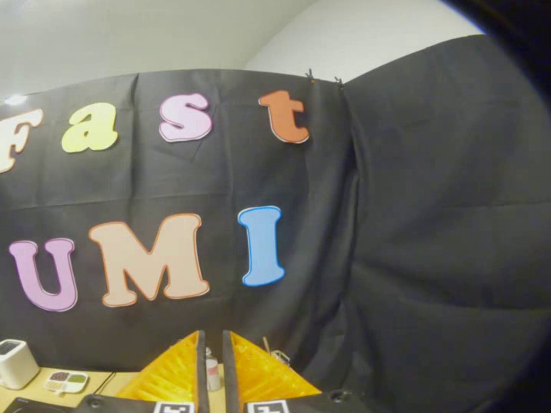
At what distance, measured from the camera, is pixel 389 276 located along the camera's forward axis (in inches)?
38.86

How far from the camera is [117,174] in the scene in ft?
2.421

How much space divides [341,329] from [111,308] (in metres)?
1.039

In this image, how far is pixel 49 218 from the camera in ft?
1.903

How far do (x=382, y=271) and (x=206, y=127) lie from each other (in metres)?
1.044

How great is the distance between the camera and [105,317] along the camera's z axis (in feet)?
1.991

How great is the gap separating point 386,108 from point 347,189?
55.6 centimetres

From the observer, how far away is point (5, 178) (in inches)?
19.54

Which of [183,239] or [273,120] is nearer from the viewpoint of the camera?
[183,239]

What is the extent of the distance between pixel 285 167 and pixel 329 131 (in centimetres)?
42.1

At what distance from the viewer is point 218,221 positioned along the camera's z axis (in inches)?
35.37

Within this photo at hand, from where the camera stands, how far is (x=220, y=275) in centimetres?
86.1

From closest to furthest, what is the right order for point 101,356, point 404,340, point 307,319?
point 101,356, point 404,340, point 307,319

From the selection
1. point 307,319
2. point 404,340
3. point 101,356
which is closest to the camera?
point 101,356

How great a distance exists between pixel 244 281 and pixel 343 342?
647 millimetres

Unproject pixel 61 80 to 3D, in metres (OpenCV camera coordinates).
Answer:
(-2.524, -2.037, 1.883)

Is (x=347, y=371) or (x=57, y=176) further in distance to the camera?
(x=347, y=371)

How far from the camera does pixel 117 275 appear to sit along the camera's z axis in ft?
2.136

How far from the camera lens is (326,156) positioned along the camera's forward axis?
126.1cm

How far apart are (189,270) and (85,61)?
3.293 m

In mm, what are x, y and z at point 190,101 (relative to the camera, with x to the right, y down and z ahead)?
(-333, -526, 942)

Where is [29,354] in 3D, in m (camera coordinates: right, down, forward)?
(-0.869, 0.628, 0.394)

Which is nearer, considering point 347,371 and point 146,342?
point 146,342
